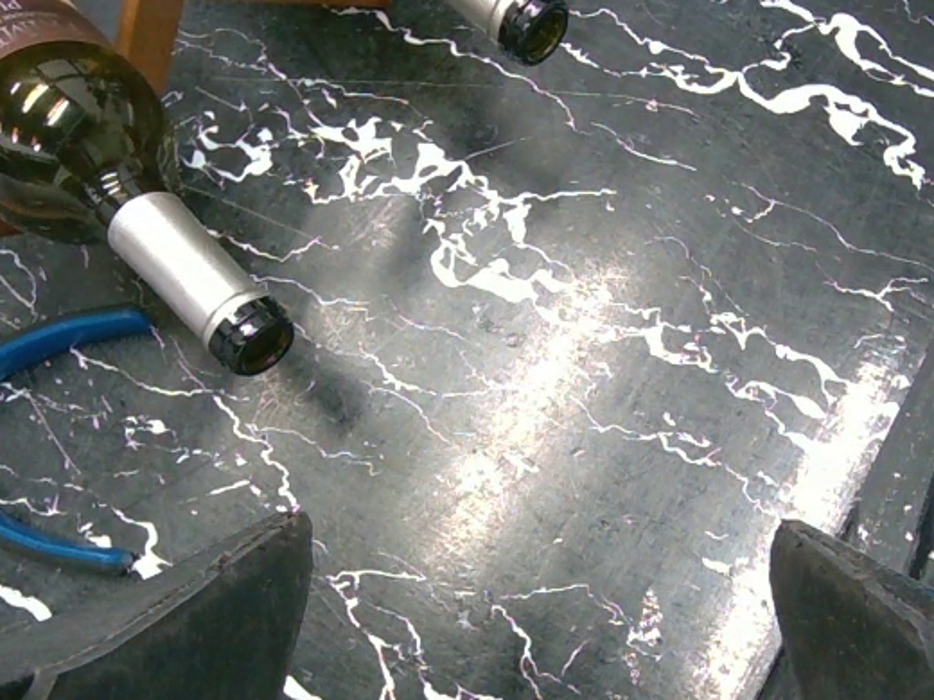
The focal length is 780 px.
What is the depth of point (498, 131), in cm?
36.9
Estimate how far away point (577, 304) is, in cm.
35.1
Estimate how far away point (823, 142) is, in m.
0.36
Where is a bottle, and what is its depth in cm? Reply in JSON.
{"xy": [6, 72], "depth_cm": 25.6}
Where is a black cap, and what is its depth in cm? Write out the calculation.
Pixel: (254, 332)
Endpoints: (226, 365), (282, 309)
Size in pixels = √((282 − 226)² + (365 − 309)²) = 79 px
True size ≈ 2.7 cm
Distance = focal length × true size ÷ size in pixels = 780 × 2.7 ÷ 79 = 26.7 cm
